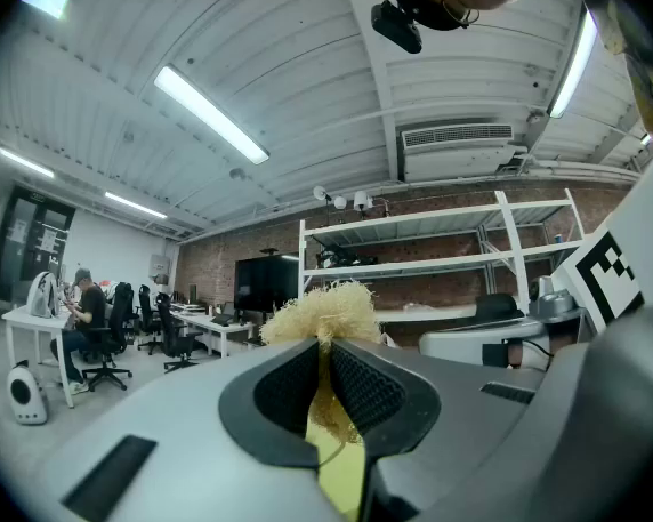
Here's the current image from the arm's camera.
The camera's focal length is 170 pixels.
In this image, the depth of the spot at 441,151 is roughly 4.9 feet.
Between the spot at 323,270 and the spot at 413,240, the nearer to the camera turns out to be the spot at 323,270.
From the lens, the spot at 363,278 is about 7.0 feet away.
